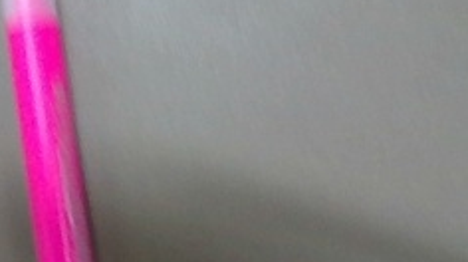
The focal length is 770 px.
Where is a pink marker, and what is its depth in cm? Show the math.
Pixel: (50, 155)
Opposite edges: (18, 130), (75, 122)
Apparent span = √((75 - 18)² + (130 - 122)²) = 58 px
Physical span ≈ 1.6 cm
Depth = focal length · physical span / apparent span = 770 · 1.6 / 58 = 21.2 cm
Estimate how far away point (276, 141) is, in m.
0.22
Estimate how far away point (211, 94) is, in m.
0.22
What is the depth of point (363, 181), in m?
0.22
